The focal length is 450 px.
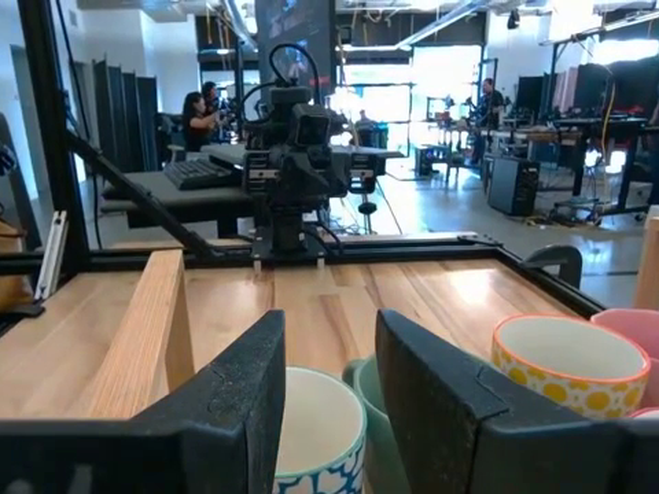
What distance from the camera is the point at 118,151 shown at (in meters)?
4.333

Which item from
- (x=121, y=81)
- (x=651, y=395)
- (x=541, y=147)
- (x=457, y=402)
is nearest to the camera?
(x=457, y=402)

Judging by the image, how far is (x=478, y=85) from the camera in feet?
18.518

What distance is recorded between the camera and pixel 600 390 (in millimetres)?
258

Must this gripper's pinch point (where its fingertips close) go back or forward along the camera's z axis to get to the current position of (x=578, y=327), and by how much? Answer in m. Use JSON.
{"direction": "forward", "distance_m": 0.212}

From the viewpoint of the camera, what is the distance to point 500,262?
0.789 metres

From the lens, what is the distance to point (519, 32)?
5.706m

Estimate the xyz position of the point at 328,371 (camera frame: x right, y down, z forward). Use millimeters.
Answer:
(-2, 127, 456)

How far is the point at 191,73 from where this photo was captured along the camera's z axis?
523.2 centimetres

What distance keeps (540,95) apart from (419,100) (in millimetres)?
1376

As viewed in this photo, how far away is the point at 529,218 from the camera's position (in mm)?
4580

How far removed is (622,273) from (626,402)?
353.9 centimetres

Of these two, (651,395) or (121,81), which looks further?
(121,81)

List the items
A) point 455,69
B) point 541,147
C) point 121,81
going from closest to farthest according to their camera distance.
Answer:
1. point 121,81
2. point 541,147
3. point 455,69

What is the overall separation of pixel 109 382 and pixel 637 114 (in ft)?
16.843

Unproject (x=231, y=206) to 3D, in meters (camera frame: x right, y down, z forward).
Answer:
(-0.230, -0.094, 1.027)

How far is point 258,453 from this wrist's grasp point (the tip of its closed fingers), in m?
0.044

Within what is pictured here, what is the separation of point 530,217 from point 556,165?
2.917 ft

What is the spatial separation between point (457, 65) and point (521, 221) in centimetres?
236.0

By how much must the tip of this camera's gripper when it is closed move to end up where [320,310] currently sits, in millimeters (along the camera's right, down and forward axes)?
(-14, 66, 485)

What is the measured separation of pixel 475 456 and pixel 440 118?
589.3 cm

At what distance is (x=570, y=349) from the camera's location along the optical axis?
31.5 centimetres

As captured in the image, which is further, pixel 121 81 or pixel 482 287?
pixel 121 81

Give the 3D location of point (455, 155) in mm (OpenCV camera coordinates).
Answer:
(1528, -1119, 5627)

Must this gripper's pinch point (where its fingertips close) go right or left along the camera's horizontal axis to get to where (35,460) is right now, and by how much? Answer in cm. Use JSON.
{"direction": "left", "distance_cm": 2.5}

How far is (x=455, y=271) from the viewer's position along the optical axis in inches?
29.49

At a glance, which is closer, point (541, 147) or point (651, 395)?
point (651, 395)
